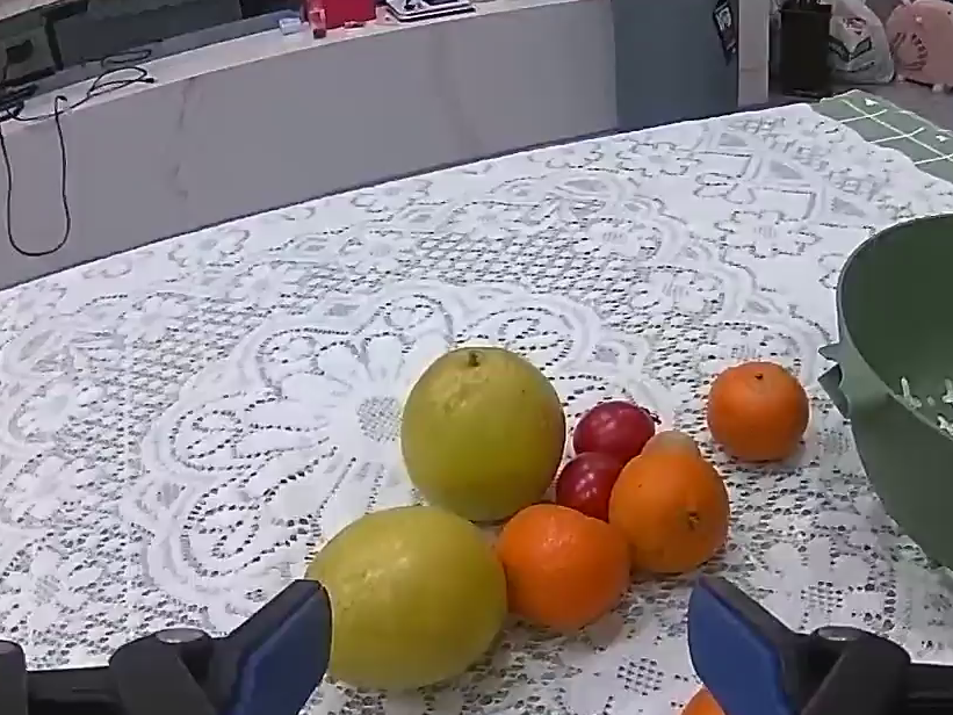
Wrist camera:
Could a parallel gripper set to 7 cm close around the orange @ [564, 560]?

Yep.

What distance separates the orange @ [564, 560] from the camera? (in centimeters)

The depth is 28.1 cm.

